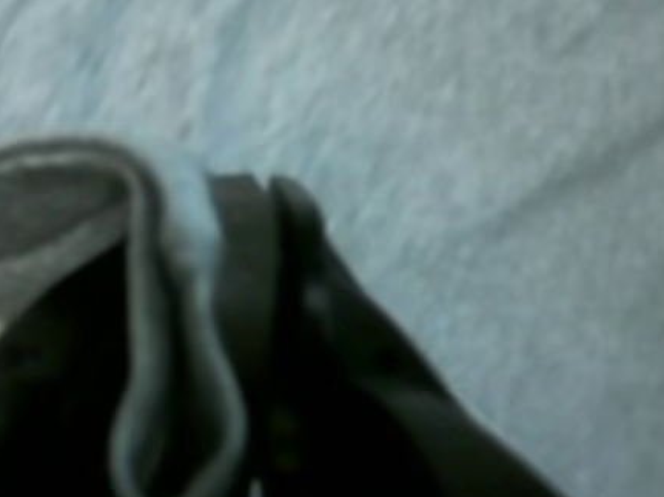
Farther one, the shirt at (462, 85) or the spot at (0, 71)? Return JSON.
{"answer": "shirt at (462, 85)"}

Which is nearer in depth, the spot at (612, 57) or the spot at (213, 19)? Return JSON.
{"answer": "spot at (213, 19)"}

Does the spot at (214, 97) appear closer to the camera than the spot at (495, 113) in this picture? Return JSON.
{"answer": true}

I'd like to know the distance between the shirt at (462, 85) and the spot at (495, 113). Give it in cm. Return JSON.
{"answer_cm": 1.5}

